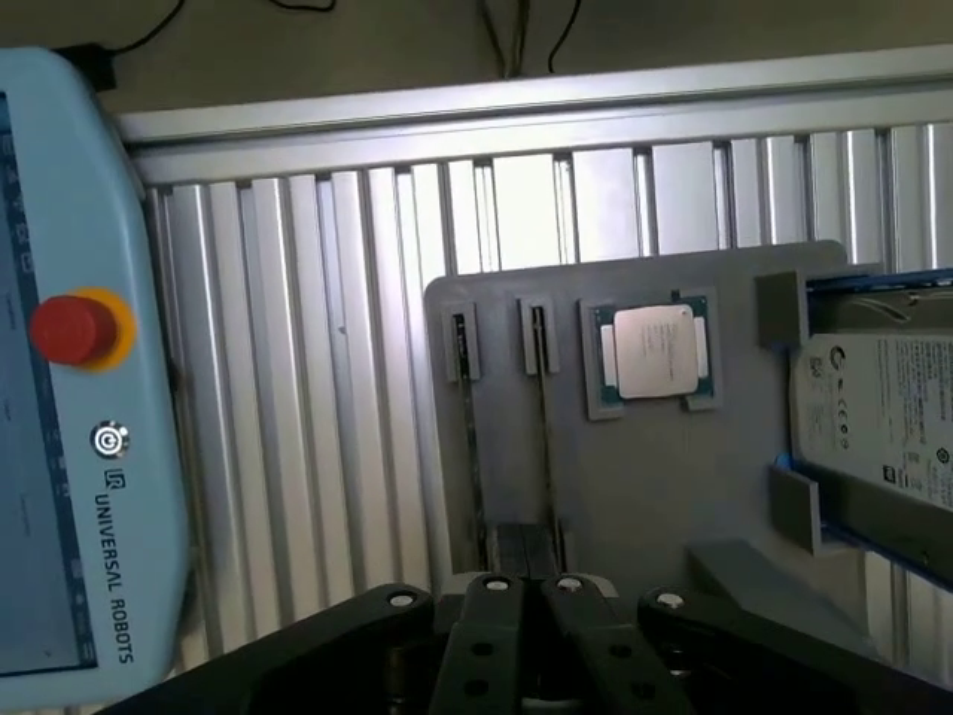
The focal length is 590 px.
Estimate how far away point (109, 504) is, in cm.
26.0
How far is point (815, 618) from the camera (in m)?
0.205
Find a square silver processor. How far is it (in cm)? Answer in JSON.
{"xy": [657, 346], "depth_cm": 27.3}
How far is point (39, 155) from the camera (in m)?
0.249
